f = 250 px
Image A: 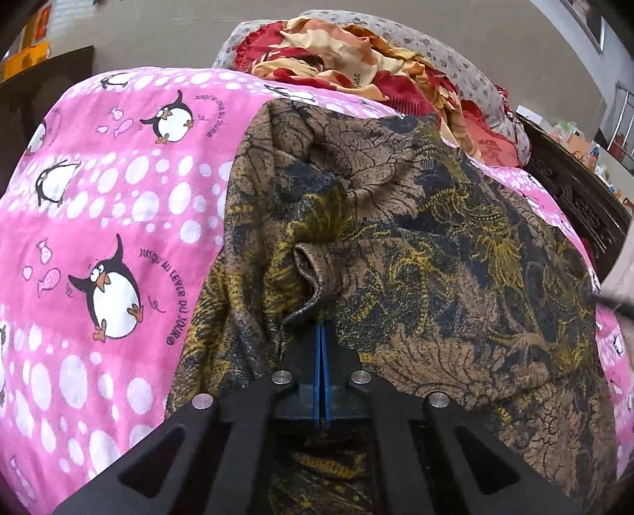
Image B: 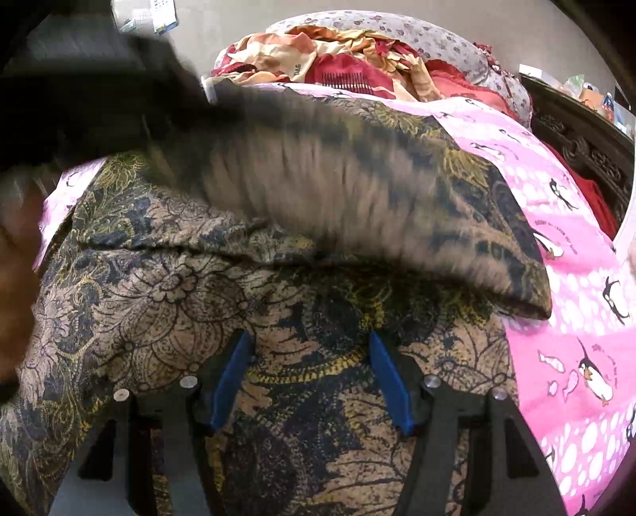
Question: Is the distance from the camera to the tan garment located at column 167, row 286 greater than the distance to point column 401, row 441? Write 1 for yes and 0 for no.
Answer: 1

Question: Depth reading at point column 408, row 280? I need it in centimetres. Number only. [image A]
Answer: 13.7

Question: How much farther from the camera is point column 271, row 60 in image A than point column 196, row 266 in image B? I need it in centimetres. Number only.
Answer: 24.8

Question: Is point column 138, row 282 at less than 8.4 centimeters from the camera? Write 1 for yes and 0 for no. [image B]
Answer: 0

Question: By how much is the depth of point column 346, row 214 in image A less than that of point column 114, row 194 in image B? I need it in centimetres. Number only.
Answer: 6.4

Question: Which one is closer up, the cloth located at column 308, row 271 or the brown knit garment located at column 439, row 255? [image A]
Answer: cloth

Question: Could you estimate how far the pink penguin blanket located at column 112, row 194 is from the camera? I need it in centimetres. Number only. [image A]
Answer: 12.1

